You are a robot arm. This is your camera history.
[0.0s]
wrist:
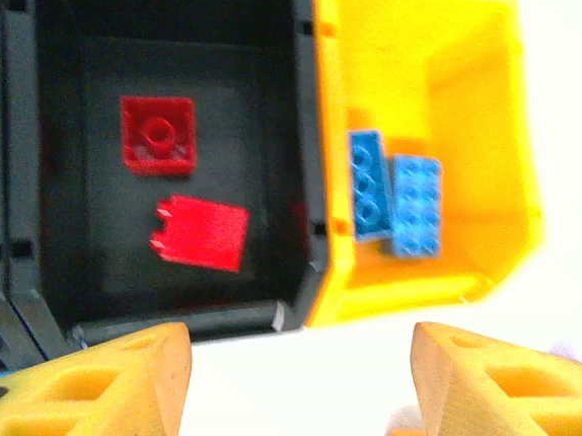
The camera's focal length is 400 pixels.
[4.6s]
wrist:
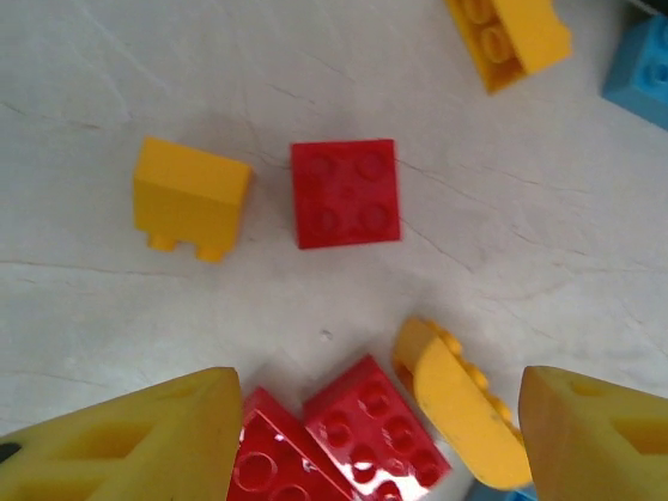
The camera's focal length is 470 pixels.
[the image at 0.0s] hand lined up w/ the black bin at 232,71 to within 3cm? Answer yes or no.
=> no
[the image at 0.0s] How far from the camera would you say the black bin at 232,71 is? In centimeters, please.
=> 24.0cm
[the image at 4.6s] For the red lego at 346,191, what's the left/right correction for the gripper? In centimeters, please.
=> 0.9cm to the left
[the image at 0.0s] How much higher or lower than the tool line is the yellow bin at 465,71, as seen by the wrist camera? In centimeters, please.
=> 3.3cm up
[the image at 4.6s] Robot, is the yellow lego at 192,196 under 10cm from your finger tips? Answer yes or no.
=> yes
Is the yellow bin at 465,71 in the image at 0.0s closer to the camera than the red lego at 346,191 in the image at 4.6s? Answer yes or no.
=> no
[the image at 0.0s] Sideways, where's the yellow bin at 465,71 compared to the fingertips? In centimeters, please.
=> 10.3cm to the right
